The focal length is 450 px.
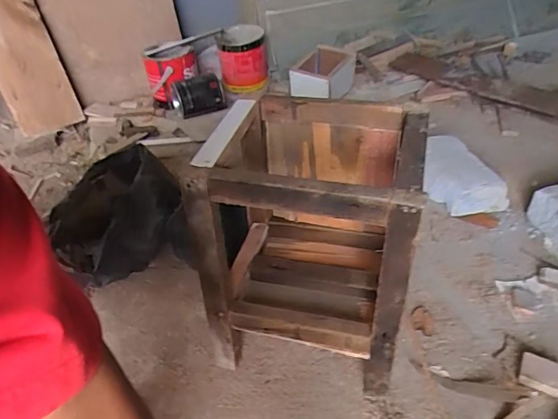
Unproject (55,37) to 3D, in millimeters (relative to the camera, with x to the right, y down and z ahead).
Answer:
(-651, -501, 1317)

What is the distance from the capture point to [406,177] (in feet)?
1.537

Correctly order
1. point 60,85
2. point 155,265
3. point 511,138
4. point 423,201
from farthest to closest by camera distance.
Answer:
point 60,85, point 511,138, point 155,265, point 423,201

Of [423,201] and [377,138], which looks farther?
[377,138]

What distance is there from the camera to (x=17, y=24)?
121.3cm

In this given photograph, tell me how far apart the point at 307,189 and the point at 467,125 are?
883mm

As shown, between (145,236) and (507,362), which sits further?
(145,236)

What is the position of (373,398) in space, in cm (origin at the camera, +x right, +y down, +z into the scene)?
(13.1, 26.0, 62.4)

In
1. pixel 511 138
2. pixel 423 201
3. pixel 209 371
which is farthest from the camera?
pixel 511 138

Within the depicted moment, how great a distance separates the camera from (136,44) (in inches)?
51.88

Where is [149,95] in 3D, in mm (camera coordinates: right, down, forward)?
(-387, -341, 1355)

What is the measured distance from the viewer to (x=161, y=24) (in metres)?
1.312

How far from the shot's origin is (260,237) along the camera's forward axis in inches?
27.98

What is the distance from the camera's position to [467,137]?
1.125 metres

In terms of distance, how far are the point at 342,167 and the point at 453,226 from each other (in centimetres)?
36.6

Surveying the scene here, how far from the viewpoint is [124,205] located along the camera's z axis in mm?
881

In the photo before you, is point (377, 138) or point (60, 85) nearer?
point (377, 138)

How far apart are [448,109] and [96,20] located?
103.4 centimetres

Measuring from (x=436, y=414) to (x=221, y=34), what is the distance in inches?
44.92

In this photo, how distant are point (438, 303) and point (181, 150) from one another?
791mm

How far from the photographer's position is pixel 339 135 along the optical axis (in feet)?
2.031

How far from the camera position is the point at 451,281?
78.5 cm

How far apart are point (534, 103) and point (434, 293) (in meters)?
0.725
